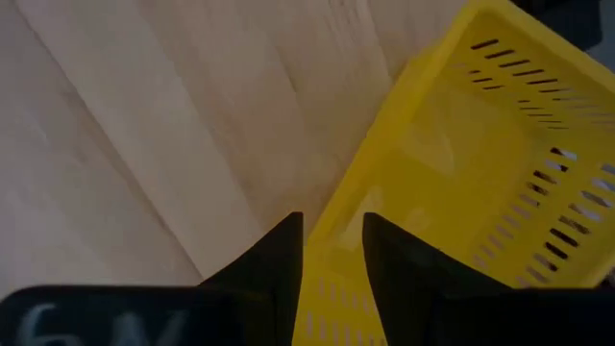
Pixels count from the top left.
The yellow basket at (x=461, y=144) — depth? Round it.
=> 19 cm
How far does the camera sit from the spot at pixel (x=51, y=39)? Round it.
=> 15 cm
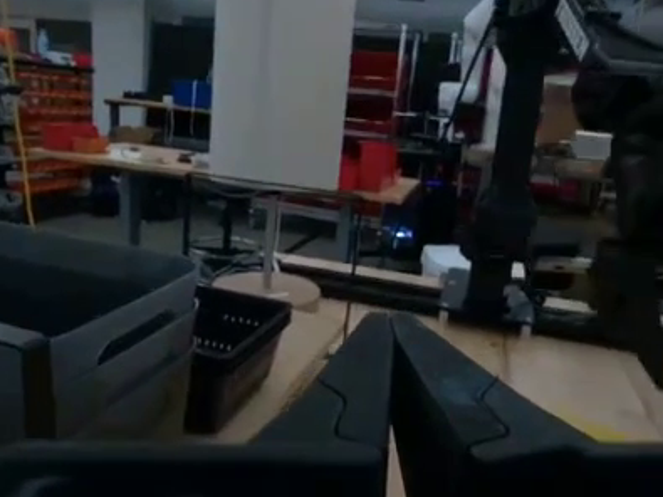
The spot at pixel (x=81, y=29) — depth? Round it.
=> 474 cm
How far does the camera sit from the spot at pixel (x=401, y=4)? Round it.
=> 443 cm
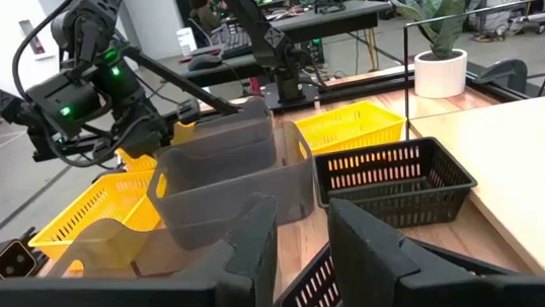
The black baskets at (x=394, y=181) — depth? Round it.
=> 43 cm
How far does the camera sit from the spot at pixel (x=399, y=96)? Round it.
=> 68 cm
